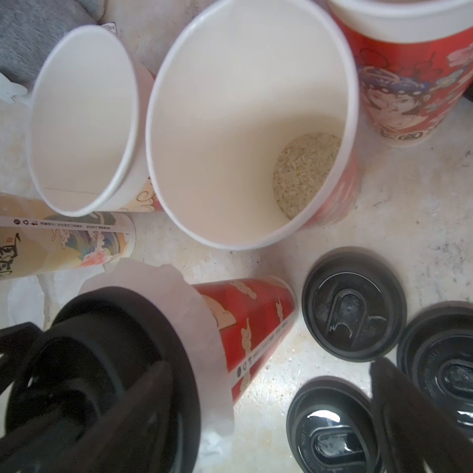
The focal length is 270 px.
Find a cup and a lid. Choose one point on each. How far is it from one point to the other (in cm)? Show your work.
Cup: pixel (256, 81), depth ≈ 13.2 cm
Lid: pixel (354, 298), depth ≈ 22.5 cm
Difference in the image plane ≈ 14.5 cm
Depth difference = 22.5 - 13.2 = 9.3 cm
Total distance = √(difference in the image plane² + depth difference²) = √(14.5² + 9.3²) = 17.2 cm
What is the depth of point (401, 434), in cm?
8.2
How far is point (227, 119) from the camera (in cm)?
14.4
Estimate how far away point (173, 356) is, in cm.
9.9
